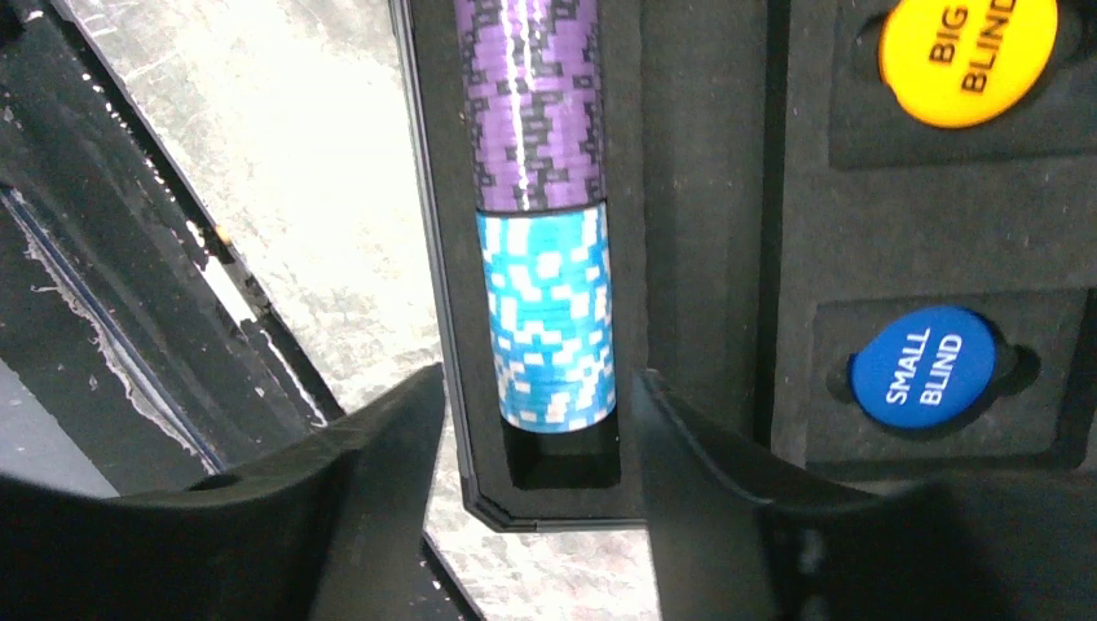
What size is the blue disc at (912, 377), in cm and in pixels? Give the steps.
True span ~ 4.8 cm
Opposite edges: (865, 409), (987, 327)
Span in the image = sqrt((987 - 865)**2 + (409 - 327)**2) = 147 px
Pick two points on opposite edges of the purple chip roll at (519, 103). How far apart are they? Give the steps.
True span ~ 3.6 cm
Opposite edges: (466, 107), (599, 99)
Span in the image = sqrt((599 - 466)**2 + (107 - 99)**2) = 133 px
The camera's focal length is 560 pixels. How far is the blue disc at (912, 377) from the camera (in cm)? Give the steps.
Depth = focal length * true span / span in the image = 560 * 4.8 / 147 = 18.3 cm
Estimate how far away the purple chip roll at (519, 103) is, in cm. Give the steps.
Depth = focal length * true span / span in the image = 560 * 3.6 / 133 = 15.2 cm
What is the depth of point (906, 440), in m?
0.200
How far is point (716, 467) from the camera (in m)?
0.081
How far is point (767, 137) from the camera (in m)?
0.174
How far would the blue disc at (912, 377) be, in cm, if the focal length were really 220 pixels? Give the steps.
Depth = focal length * true span / span in the image = 220 * 4.8 / 147 = 7.2 cm
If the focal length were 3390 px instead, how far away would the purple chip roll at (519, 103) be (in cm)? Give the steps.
Depth = focal length * true span / span in the image = 3390 * 3.6 / 133 = 91.8 cm
